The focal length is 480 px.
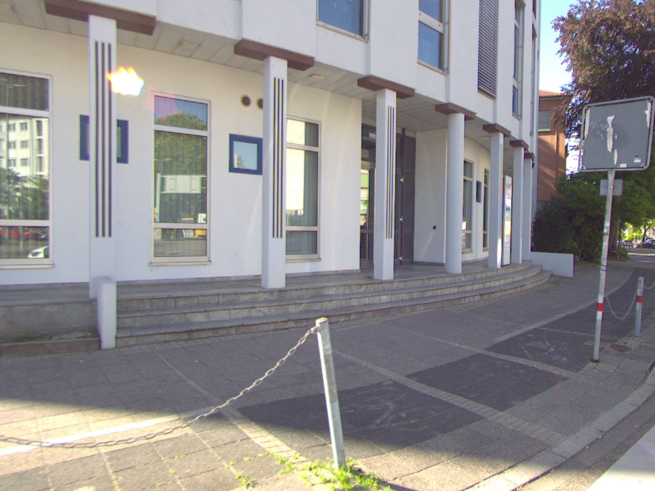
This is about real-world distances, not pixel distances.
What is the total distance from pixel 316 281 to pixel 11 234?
4.55 meters

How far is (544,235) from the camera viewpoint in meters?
23.7

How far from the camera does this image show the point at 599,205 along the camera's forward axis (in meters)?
21.9

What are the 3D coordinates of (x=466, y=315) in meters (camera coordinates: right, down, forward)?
(2.40, 1.17, 8.09)

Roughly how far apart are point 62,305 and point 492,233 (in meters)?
9.91

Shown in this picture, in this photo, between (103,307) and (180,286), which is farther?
(180,286)

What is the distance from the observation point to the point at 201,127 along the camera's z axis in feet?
27.8

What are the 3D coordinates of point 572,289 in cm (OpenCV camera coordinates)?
(634, 110, 1193)

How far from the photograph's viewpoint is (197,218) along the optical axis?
849cm

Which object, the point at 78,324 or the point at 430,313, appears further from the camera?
the point at 430,313

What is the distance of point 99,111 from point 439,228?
9028 mm

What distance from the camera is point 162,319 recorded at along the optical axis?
636 centimetres

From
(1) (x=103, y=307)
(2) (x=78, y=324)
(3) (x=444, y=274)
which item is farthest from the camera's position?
(3) (x=444, y=274)

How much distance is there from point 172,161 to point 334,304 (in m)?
3.57

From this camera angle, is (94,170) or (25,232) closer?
(94,170)

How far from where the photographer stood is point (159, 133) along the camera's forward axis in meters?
8.12

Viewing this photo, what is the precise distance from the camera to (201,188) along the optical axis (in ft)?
27.8

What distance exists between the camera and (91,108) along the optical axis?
6.26 metres

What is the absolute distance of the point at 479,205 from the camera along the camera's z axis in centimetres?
1494

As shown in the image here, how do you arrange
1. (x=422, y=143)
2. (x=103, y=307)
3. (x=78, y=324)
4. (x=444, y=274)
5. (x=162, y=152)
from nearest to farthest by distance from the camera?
(x=103, y=307)
(x=78, y=324)
(x=162, y=152)
(x=444, y=274)
(x=422, y=143)

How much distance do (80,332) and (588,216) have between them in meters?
23.9

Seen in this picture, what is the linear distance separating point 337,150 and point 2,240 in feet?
19.1

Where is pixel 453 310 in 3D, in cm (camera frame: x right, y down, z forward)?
(227, 113, 845)
